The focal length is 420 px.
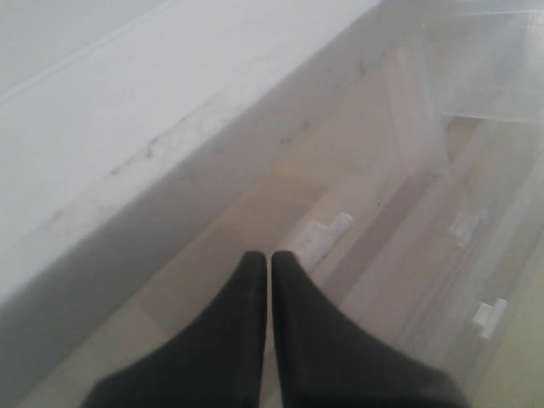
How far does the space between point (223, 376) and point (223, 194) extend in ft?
0.17

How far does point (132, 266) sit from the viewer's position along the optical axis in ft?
0.29

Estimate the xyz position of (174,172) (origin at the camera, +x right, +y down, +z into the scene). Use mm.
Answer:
(-21, -3, 94)

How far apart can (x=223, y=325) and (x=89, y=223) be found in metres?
0.04

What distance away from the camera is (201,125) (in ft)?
0.34

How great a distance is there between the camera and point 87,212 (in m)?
0.09

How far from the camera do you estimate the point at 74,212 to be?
0.09 metres

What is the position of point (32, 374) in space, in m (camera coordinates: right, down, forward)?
(-0.044, 0.035, 0.079)

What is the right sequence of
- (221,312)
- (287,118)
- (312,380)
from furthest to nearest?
(287,118) > (221,312) > (312,380)

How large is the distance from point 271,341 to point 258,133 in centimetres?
5.3

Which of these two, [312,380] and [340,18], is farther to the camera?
[340,18]

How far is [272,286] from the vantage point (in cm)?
9.9

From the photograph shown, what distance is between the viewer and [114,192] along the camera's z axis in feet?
0.30

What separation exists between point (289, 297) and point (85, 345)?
0.04 m

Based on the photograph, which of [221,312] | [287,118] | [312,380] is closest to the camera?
[312,380]

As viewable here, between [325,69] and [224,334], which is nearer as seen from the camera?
[224,334]

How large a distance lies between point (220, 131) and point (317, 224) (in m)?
0.06

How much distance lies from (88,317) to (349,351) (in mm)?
52

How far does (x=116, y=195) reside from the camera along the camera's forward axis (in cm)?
9.2

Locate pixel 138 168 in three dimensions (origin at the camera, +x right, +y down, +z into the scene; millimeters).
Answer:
(-31, -4, 98)

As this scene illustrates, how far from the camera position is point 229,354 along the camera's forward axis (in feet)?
0.21

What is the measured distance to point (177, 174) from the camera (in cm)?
9.4

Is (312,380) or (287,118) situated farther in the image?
(287,118)
